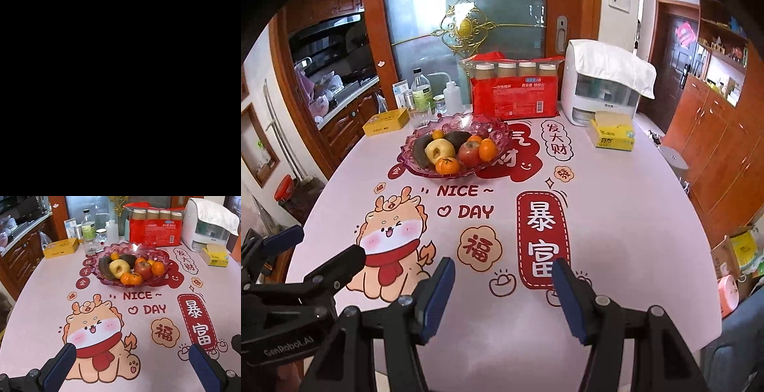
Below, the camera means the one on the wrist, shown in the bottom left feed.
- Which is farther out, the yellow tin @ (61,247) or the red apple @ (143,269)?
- Farther: the yellow tin
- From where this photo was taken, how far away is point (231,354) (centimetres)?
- Roughly 26.1 centimetres.
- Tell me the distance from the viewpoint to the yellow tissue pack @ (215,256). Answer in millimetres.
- Its depth is about 510 millimetres.
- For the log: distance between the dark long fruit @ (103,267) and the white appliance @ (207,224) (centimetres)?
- Straight line: 54.6 centimetres.
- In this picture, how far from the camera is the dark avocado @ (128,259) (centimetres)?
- Maybe 48.2 centimetres.
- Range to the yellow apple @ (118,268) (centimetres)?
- About 44.3 centimetres.
